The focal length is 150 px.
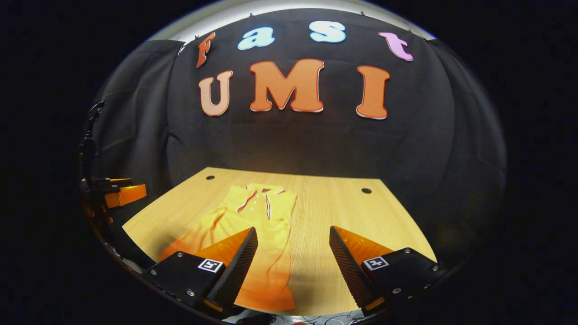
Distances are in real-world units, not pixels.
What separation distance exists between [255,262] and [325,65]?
0.87 m

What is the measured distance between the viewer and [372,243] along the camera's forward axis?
3.58 inches

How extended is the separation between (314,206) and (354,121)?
0.48m

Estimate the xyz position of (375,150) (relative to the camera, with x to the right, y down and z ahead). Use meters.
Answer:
(0.448, -0.091, 0.663)

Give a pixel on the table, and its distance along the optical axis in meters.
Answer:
(343, 212), 0.455 meters

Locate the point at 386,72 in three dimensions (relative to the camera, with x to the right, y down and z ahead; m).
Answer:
(0.485, -0.533, 0.453)

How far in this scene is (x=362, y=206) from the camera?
1.564 feet

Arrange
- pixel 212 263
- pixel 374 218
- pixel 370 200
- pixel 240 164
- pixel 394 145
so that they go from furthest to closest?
pixel 240 164 > pixel 394 145 > pixel 370 200 > pixel 374 218 > pixel 212 263

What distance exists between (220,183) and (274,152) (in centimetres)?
34.4

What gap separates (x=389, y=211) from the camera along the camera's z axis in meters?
0.42

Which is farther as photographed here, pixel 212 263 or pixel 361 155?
pixel 361 155

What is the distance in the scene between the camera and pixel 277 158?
797mm

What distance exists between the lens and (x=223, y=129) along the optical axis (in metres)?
0.77

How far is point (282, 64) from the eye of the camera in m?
0.54

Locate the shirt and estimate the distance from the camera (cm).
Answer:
(261, 232), 35.4 cm

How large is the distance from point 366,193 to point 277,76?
0.75 m

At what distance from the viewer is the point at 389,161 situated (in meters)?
0.67

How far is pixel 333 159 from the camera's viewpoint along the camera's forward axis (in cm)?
73.7

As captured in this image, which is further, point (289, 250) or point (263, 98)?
point (263, 98)
